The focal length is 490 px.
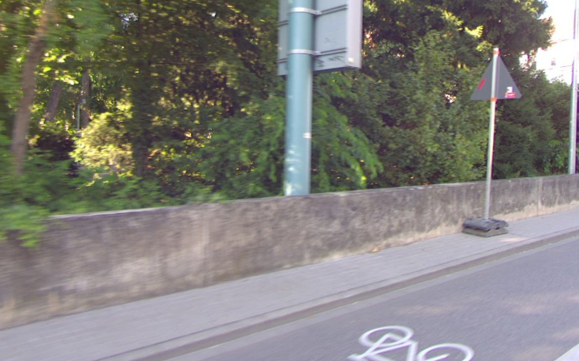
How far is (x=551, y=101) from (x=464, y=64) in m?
6.03

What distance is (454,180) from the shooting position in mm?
9672

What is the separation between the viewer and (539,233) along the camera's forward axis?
861 cm

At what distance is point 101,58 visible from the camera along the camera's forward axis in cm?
972

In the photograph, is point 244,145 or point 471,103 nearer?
point 244,145

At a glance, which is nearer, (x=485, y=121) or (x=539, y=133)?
(x=485, y=121)

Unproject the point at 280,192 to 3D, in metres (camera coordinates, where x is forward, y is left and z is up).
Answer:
(6.64, 0.13, -0.15)

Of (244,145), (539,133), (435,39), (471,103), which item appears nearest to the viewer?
(244,145)

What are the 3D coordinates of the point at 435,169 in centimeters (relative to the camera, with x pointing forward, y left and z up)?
(978, -279, 23)

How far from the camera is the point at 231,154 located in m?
7.31

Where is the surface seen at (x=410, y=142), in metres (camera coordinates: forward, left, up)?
(9.63, -2.31, 0.72)

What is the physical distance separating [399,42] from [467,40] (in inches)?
122

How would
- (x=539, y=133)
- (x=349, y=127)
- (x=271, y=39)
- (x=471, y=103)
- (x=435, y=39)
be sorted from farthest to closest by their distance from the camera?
(x=539, y=133) → (x=471, y=103) → (x=435, y=39) → (x=349, y=127) → (x=271, y=39)

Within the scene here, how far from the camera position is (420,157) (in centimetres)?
952

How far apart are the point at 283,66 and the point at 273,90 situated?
131 cm

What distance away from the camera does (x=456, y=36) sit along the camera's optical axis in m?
11.3

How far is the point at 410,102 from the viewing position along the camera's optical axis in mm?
9763

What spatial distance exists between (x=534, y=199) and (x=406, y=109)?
10.7ft

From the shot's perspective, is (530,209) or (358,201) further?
(530,209)

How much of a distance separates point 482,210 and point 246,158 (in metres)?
4.24

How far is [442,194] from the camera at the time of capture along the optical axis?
800cm

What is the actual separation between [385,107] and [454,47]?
2.51 m

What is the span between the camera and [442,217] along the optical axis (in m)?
8.05
